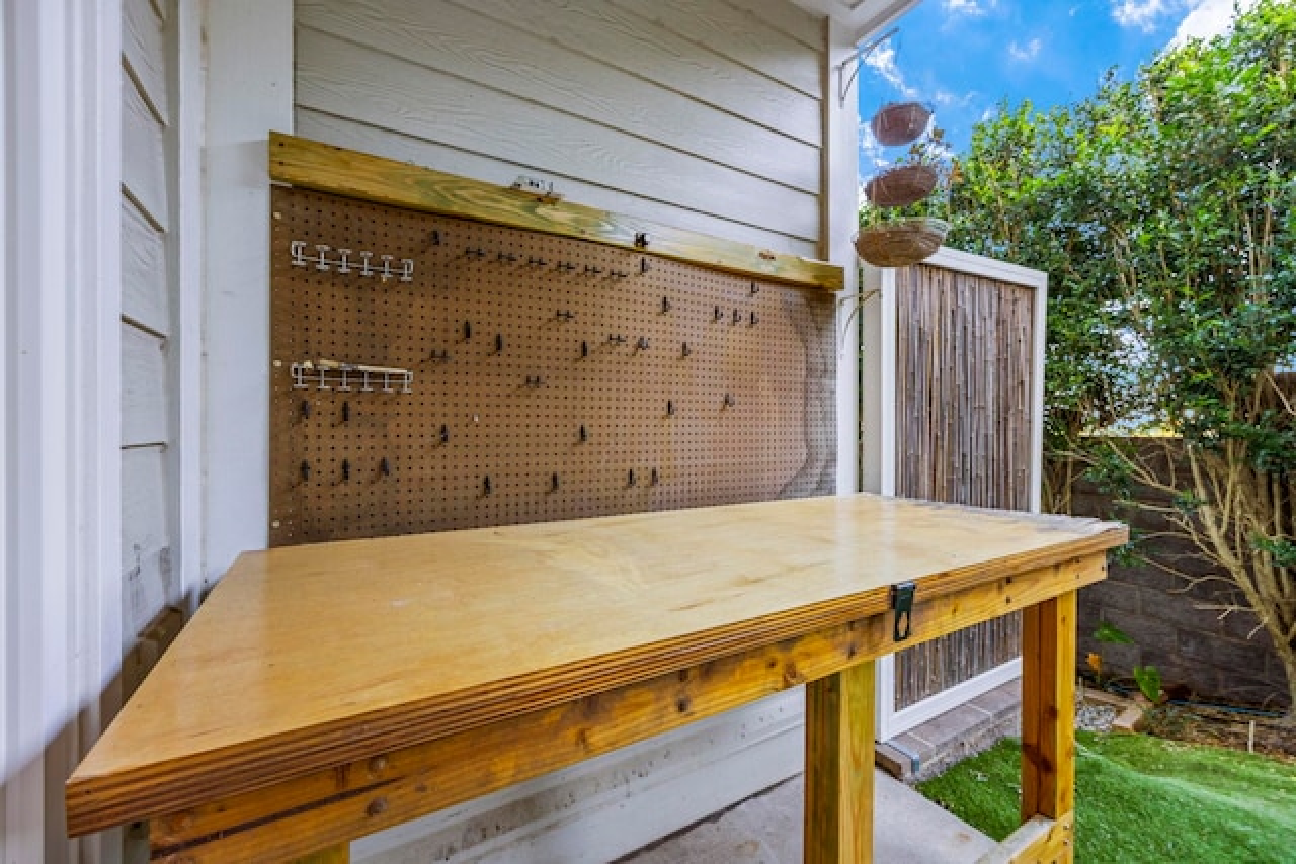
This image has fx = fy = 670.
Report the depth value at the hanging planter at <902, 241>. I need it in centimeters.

I'd say 287.7 centimeters.

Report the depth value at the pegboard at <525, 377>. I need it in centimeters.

I'd say 235.4 centimeters.

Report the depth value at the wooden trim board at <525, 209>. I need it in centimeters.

I'd say 232.3 centimeters.

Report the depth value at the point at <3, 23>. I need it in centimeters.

I'd say 111.2 centimeters.

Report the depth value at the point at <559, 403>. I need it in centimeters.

I'd say 243.0 centimeters.

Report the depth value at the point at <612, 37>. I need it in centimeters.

I'd say 259.6 centimeters.

